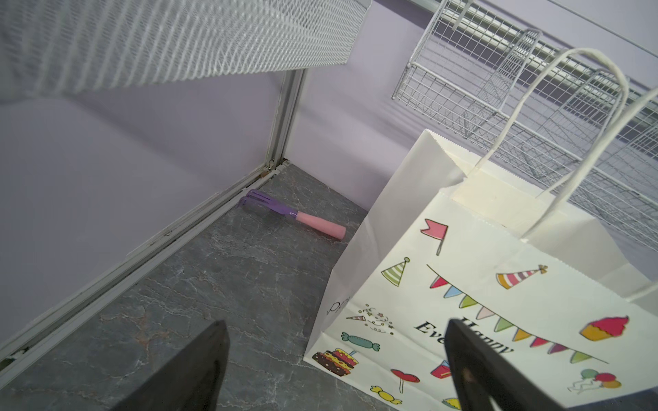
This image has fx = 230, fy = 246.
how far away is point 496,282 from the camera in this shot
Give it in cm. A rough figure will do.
Approximately 16 cm.
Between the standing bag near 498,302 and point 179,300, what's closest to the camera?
The standing bag near 498,302.
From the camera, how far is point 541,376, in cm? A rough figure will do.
Approximately 19 cm.
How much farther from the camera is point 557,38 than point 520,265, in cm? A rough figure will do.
Approximately 19 cm.
